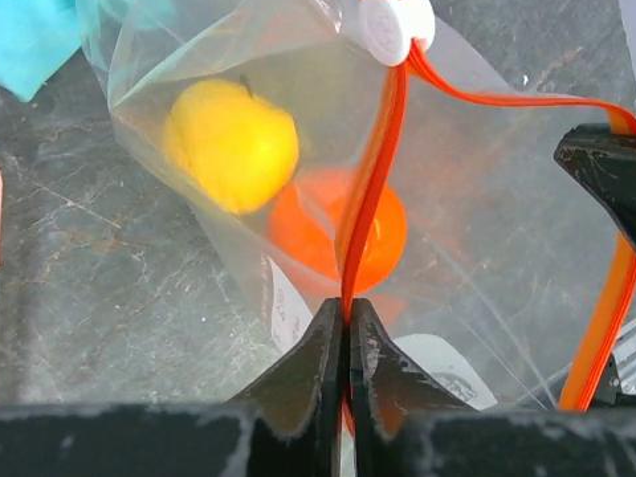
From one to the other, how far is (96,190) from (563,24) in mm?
512

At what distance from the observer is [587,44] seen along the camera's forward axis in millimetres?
574

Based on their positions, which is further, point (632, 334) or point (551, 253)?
point (632, 334)

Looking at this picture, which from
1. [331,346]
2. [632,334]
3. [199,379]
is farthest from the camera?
[632,334]

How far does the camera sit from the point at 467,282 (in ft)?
1.671

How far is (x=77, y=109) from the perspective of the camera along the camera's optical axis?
37.0 centimetres

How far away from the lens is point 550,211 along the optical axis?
0.554 meters

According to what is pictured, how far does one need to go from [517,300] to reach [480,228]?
0.092 meters

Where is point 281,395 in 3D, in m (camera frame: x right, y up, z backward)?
(-0.006, -0.024, -0.081)

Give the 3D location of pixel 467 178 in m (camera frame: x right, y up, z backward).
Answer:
(0.149, 0.060, -0.507)

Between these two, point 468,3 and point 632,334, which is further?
point 632,334

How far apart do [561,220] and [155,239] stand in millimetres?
428

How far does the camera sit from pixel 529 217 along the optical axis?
0.542 meters

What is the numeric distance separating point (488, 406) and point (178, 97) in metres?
0.424

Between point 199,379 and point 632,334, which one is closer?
point 199,379

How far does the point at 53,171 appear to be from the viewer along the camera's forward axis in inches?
14.36

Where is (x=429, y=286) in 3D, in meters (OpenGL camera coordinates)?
(0.108, -0.047, -0.491)

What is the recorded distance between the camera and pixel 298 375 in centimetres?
9.0

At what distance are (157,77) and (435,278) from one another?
0.309 meters

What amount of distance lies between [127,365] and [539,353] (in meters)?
0.418

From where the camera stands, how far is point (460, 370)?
1.666 feet

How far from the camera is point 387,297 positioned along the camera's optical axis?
0.472m

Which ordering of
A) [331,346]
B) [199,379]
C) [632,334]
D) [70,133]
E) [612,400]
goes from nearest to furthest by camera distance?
[331,346] < [70,133] < [199,379] < [612,400] < [632,334]
